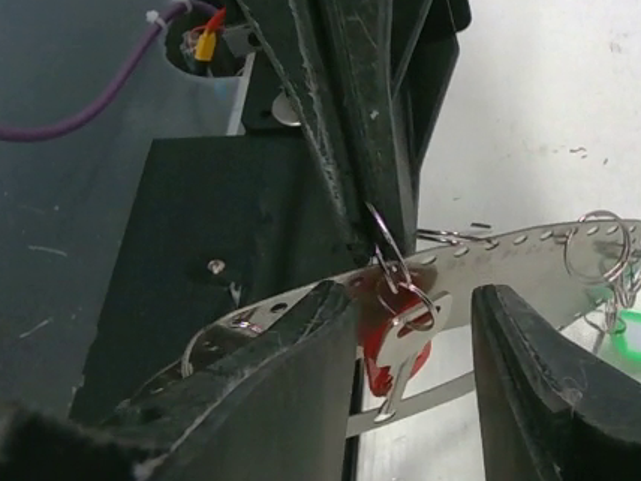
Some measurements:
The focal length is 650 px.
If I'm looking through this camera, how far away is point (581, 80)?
0.362m
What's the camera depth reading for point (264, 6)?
0.145m
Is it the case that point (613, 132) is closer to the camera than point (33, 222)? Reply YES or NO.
YES
